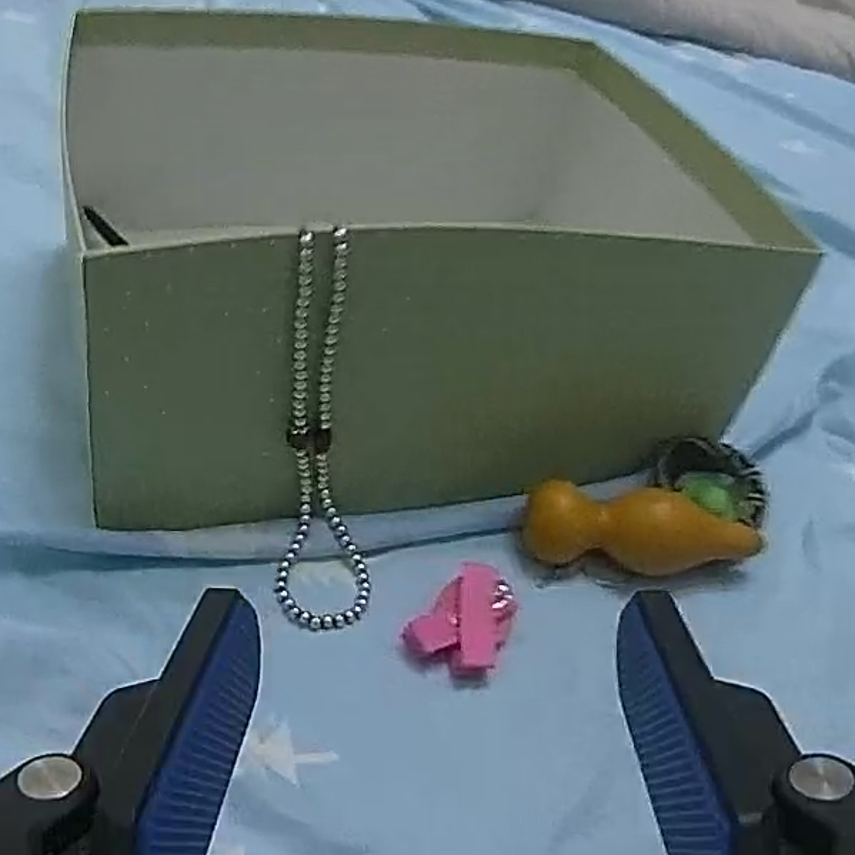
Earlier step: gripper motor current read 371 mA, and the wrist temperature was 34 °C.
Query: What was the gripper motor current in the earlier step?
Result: The gripper motor current was 371 mA.
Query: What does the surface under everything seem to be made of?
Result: Fabric, like a bedsheet.
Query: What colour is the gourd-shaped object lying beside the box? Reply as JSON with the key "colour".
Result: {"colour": "orange"}
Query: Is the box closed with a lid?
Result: No, it's open.
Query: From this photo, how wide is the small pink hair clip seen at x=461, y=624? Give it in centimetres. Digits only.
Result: 3
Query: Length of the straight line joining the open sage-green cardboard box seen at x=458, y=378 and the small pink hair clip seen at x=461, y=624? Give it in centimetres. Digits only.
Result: 7
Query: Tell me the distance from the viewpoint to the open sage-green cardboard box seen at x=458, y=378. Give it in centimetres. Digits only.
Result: 27
